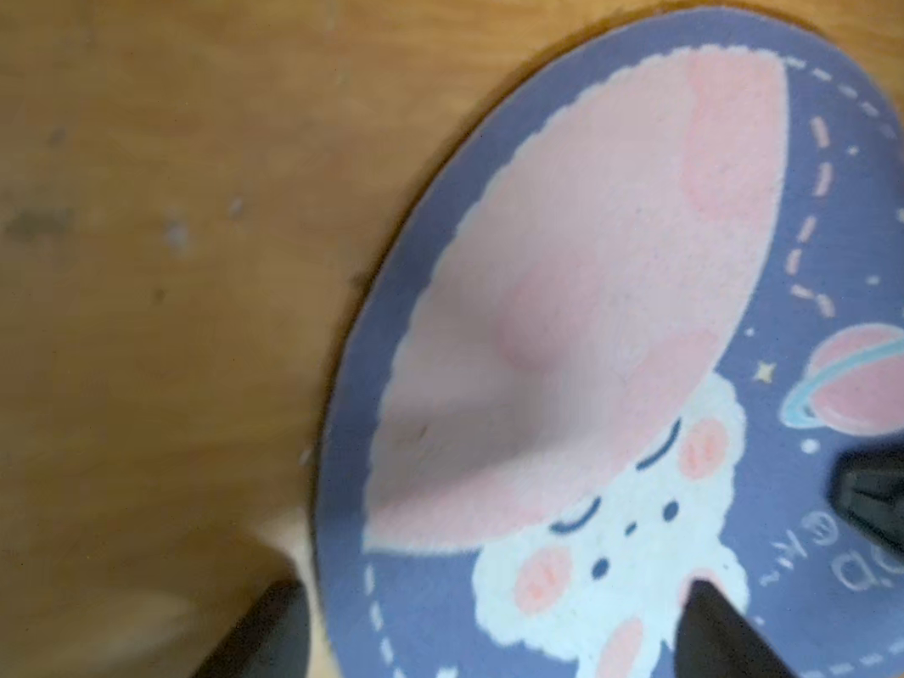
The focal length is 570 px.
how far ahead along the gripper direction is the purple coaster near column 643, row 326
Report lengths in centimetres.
Looks like 3.6cm.
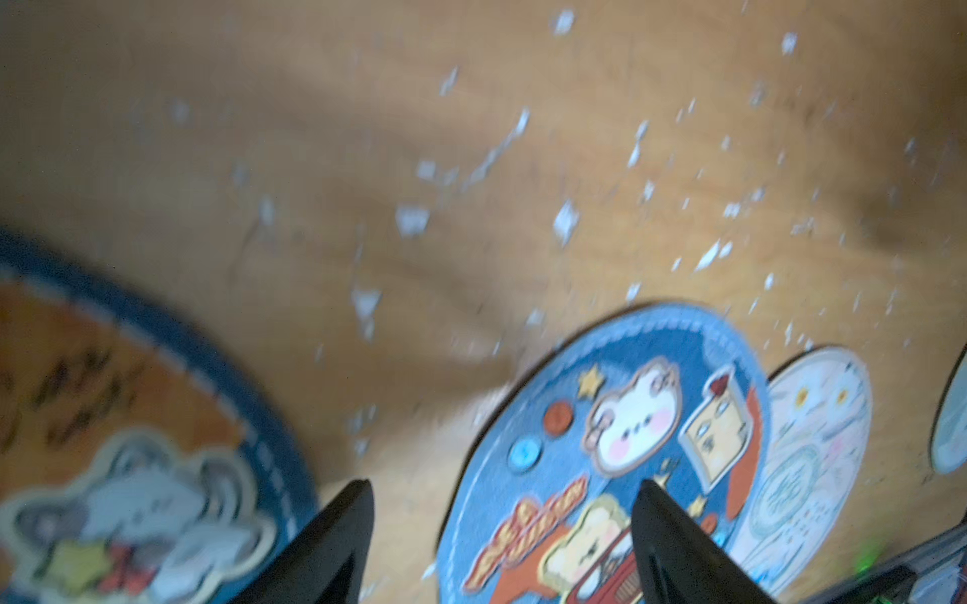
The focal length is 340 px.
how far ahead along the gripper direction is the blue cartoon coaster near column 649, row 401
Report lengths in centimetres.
Looks like 5.1cm.
